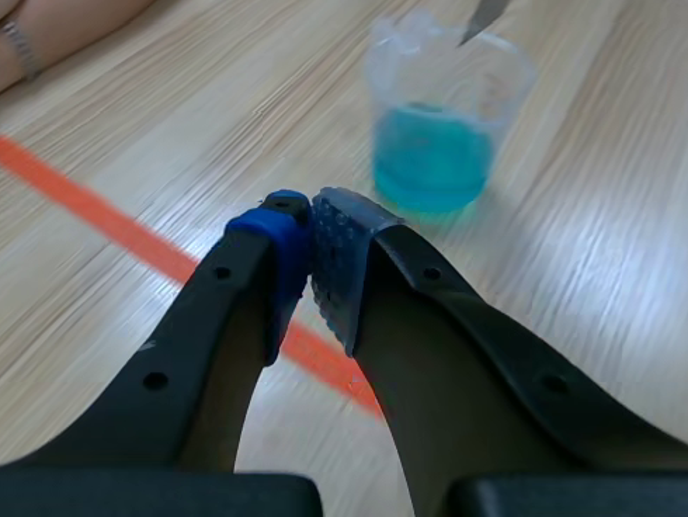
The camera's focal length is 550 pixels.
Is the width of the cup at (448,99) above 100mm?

no

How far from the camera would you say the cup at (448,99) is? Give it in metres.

0.361m

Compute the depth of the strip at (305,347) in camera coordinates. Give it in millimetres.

295mm

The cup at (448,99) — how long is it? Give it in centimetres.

11.7cm

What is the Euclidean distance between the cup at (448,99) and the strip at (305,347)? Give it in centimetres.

18.7cm

